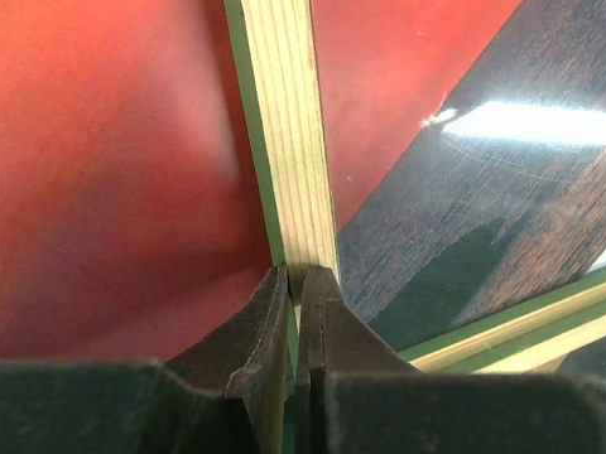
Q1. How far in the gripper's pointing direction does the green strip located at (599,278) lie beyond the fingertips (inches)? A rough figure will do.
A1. 2 inches.

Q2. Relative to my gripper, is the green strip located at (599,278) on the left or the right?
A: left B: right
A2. B

